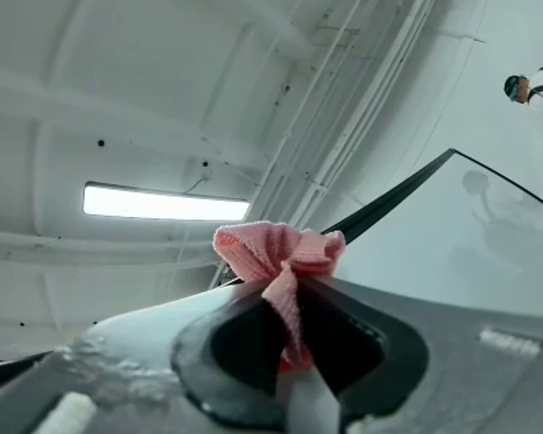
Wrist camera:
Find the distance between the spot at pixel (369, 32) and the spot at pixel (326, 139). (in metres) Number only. 1.66
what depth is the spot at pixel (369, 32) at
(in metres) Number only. 1.85
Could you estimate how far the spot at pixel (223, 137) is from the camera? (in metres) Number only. 2.22
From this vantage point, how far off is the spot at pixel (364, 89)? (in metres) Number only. 2.02
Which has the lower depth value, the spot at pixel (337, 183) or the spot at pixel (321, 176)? spot at pixel (321, 176)
